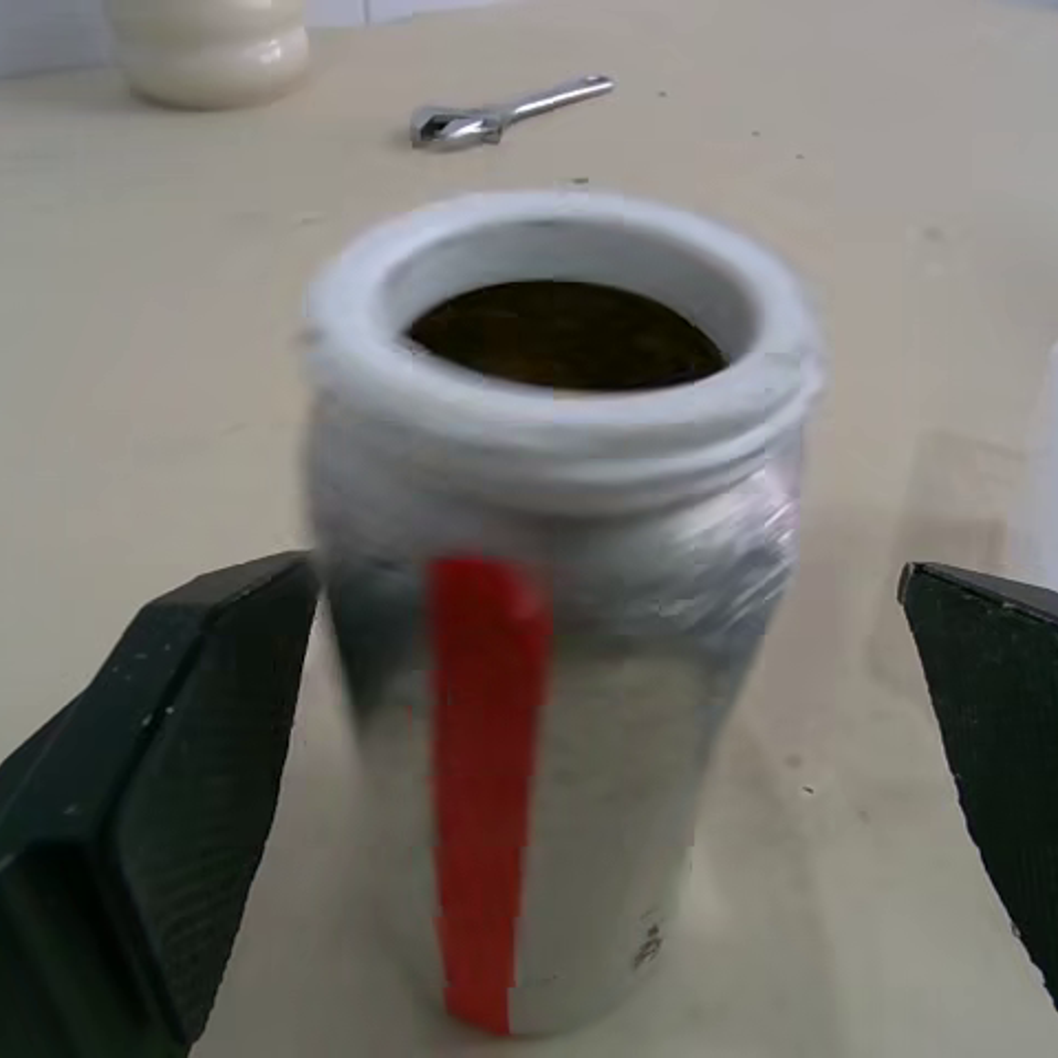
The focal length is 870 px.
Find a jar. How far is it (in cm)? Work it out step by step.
Location: (188, 54)
Edge pixels: (115, 55), (307, 55)
Size in pixels = 307 − 115 = 192 px
True size ≈ 9.2 cm
Distance = focal length × true size / size in pixels = 870 × 9.2 / 192 = 41.7 cm
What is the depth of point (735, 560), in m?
0.076
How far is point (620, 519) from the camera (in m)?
0.067
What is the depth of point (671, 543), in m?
0.070
